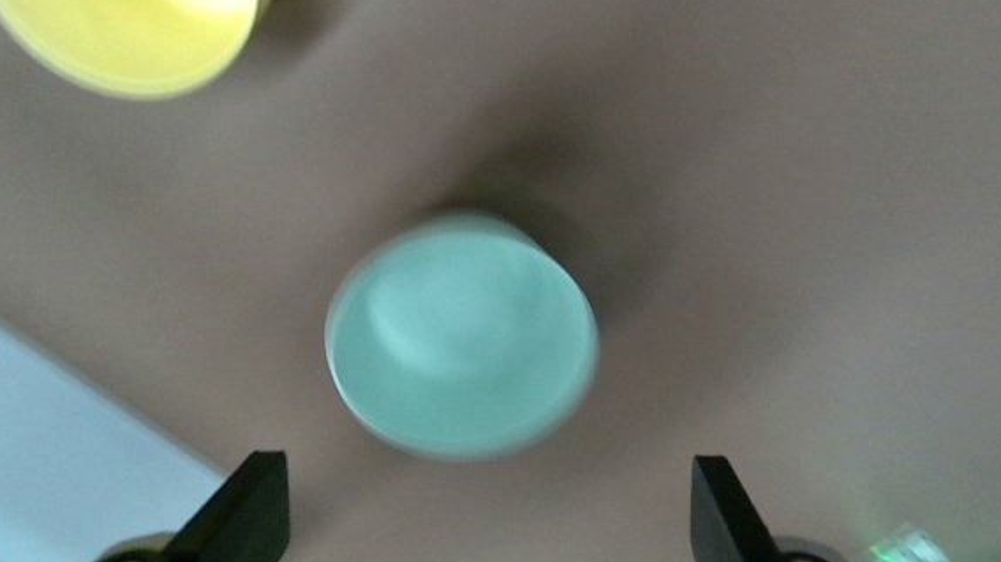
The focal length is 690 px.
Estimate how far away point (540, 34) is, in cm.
29.0
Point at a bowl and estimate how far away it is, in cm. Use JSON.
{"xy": [460, 335], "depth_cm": 33.9}
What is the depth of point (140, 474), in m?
0.354
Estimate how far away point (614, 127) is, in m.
0.311
